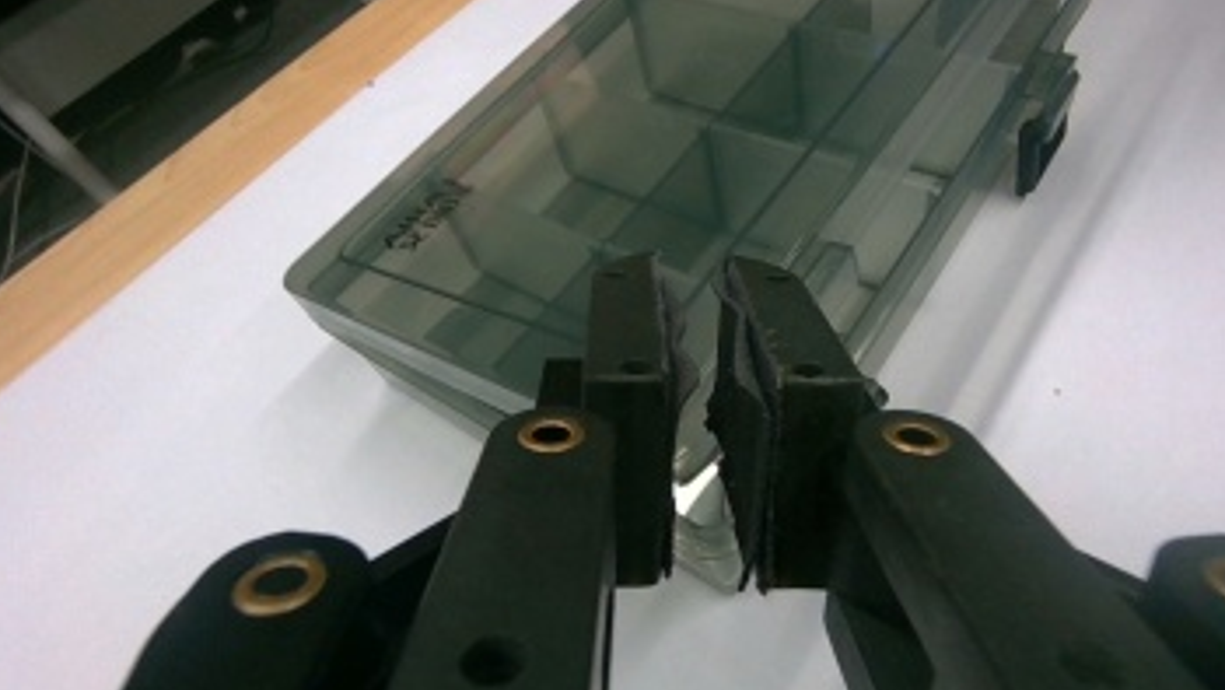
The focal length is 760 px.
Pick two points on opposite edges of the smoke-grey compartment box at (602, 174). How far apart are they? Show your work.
True size ~ 19.9 cm
Edge pixels: (341, 221), (1068, 92)
Size in the image = sqrt((1068 - 341)**2 + (221 - 92)**2) = 738 px
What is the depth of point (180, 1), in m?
1.445
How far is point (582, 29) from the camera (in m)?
0.245
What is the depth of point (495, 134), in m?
0.231
